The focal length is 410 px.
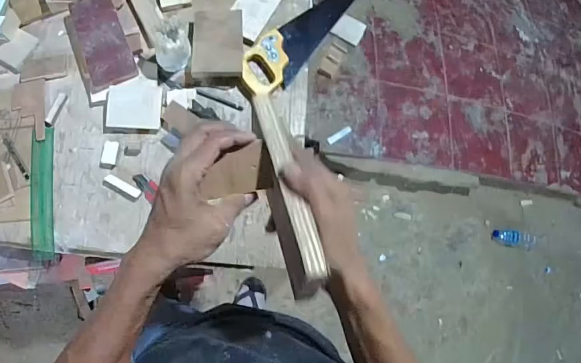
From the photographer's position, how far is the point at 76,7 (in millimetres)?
710

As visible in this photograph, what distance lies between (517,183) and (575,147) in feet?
1.581

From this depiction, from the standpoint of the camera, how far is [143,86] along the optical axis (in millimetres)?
721

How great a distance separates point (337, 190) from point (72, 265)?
0.719 m

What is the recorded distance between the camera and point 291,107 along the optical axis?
0.797 meters

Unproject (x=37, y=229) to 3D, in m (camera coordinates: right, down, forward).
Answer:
(-0.464, 0.076, 0.654)

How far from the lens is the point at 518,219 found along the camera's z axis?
1.637 m

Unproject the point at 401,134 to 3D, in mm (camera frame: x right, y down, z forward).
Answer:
(409, -181, 1478)

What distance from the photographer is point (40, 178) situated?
0.671m

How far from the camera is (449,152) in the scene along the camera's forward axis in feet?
4.945

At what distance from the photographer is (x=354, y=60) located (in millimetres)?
1502

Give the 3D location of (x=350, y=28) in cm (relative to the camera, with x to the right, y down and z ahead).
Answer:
(24.8, -59.9, 153.2)

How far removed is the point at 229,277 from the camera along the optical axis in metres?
1.417

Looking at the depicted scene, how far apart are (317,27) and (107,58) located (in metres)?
0.427

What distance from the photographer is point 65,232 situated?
0.673m
